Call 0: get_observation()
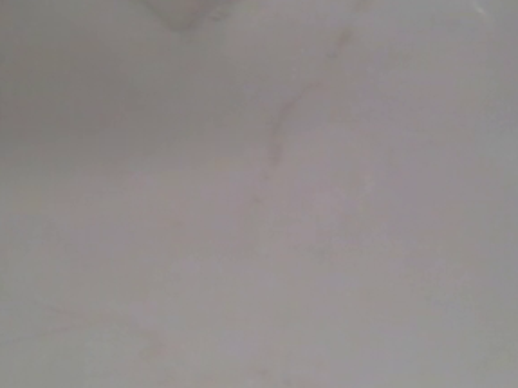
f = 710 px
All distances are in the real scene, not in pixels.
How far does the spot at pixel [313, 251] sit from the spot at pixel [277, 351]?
0.039 metres
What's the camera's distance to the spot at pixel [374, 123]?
0.291 metres
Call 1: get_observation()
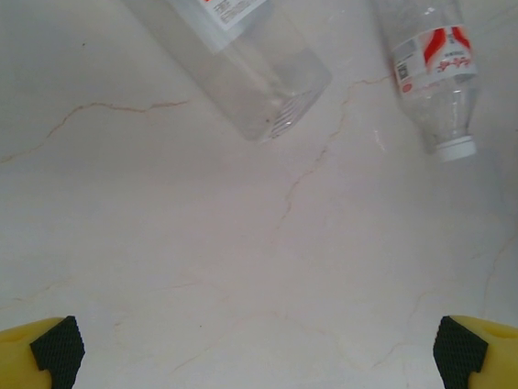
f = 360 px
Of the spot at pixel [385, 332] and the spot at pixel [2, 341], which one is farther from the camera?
the spot at pixel [385, 332]
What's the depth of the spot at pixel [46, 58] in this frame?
0.206 metres
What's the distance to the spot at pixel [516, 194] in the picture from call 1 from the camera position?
0.465 metres
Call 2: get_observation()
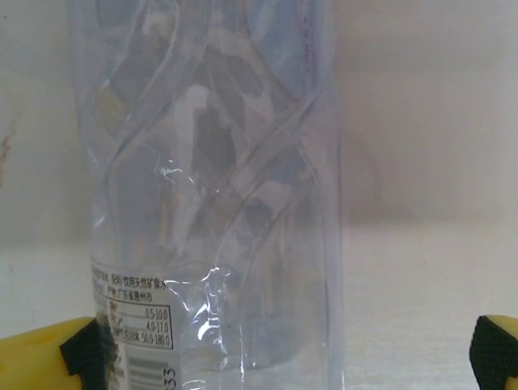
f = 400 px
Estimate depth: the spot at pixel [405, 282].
0.121 metres
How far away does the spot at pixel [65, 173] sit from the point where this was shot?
0.119 metres
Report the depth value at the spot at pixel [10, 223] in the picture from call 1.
0.182 metres
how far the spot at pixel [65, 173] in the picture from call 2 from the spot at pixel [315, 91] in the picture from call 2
0.077 metres
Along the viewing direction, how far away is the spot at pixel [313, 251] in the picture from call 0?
0.269 metres
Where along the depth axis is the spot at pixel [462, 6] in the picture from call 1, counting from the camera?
0.479 metres
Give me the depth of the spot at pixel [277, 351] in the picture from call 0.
0.255 metres
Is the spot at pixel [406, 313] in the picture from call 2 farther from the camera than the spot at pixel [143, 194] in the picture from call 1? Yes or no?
no
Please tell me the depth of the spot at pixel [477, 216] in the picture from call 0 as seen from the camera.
0.307 metres
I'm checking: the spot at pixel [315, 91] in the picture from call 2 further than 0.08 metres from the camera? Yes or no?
yes
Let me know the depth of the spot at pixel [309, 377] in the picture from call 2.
0.124 metres
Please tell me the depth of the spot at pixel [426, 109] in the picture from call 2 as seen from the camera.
0.113 metres
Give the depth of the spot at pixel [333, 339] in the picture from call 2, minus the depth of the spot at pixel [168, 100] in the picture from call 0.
-0.129 metres
